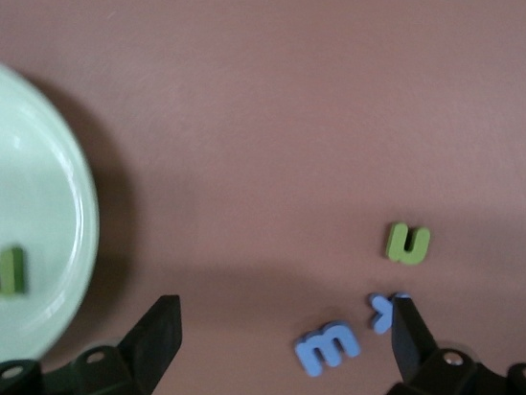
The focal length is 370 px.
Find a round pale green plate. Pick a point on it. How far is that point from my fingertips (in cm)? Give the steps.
Where the fingertips would meet: pixel (286, 318), depth ≈ 16.4 cm
Round pale green plate: pixel (48, 191), depth ≈ 23.1 cm
Ahead = object depth - fingertip depth = 23.1 - 16.4 = 6.7 cm
Right of the fingertips ≈ -15.4 cm
Down from the fingertips ≈ -5.4 cm
Distance = √(ahead² + right² + down²) = √(6.7² + (-15.4)² + (-5.4)²) = 17.6 cm
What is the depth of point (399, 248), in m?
0.232
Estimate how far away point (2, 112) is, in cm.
22.8
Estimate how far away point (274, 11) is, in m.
0.234
